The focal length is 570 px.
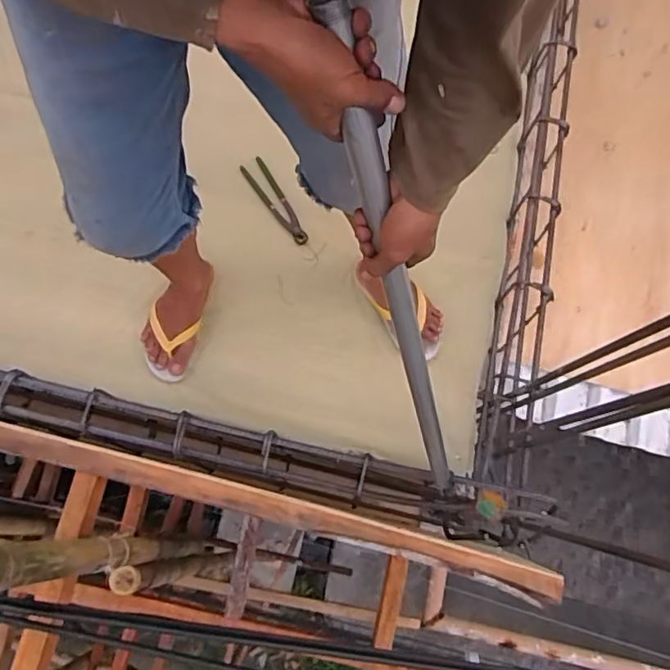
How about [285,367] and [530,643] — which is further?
[530,643]

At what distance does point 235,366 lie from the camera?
113.6 centimetres

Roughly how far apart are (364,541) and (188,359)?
0.480 metres

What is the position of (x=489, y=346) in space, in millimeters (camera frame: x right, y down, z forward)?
(337, 26, 1254)

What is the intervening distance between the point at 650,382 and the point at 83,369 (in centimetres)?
223.9

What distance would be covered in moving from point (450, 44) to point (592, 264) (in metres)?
2.260

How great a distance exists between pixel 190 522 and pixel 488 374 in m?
1.633

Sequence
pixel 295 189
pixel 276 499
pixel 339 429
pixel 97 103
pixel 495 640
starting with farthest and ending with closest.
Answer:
pixel 495 640, pixel 295 189, pixel 339 429, pixel 276 499, pixel 97 103

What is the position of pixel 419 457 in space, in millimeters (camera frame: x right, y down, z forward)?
(159, 230, 1076)

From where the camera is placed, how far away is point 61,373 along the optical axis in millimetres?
1082

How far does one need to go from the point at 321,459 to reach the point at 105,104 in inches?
27.85

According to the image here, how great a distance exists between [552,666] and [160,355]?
1929 mm

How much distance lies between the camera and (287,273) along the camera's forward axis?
1.211 meters

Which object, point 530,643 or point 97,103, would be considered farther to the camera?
point 530,643

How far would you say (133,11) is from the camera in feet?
1.222

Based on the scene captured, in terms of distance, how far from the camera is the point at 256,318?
3.866 ft

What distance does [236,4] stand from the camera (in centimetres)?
37.0

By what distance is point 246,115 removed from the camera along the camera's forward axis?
128.6 cm

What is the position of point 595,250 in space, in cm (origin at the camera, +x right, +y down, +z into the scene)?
(111.1, -36.1, 244.3)

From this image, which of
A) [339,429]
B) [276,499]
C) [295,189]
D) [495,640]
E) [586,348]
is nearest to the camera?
[276,499]

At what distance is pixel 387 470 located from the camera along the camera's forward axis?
3.521ft

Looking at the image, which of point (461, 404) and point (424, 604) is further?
point (424, 604)

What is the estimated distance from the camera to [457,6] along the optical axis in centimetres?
38.1
